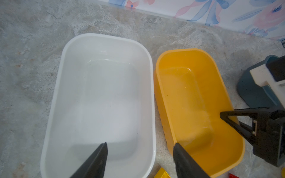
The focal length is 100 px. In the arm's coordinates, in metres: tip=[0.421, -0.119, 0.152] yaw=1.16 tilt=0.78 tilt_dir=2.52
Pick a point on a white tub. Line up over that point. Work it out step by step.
White tub: pixel (98, 92)
Where the gripper would land: (126, 134)
Offset right in the picture ~ -0.067 m
Offset up in the picture ~ 0.086 m
Picture right, in the arm's axes = (cos(yaw), sin(yaw)) = (cos(1.16), sin(1.16)) = (0.399, 0.917)
Picture up, in the arm's axes = (-sin(yaw), cos(yaw)) = (-0.917, 0.399)
Move = offset right * picture right + offset up * picture up = -0.067 * (0.399, 0.917) + 0.086 * (-0.917, 0.399) = (-0.106, -0.027) m
Goal = tip + move = (0.421, -0.119) + (-0.106, -0.027) = (0.315, -0.146) m
Length of the move = sqrt((-0.106)**2 + (-0.027)**2) = 0.109 m
Lined up before the move (within 0.02 m)? 0.109 >= 0.02, so no
